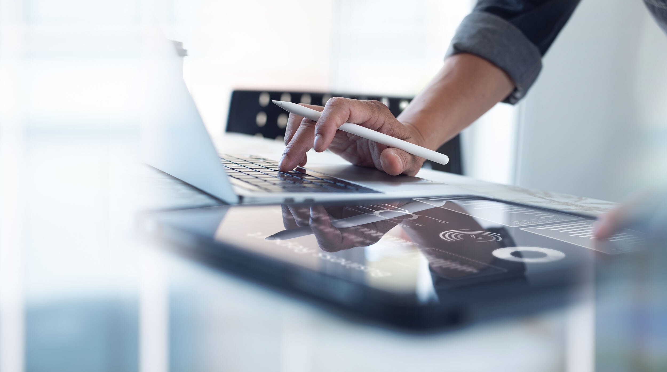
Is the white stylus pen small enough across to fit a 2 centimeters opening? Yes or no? Yes.
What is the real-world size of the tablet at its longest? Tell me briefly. Estimated 26.8 centimeters.
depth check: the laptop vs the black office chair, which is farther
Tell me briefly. Looks like the black office chair.
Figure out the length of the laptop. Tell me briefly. Around 26.7 centimeters long.
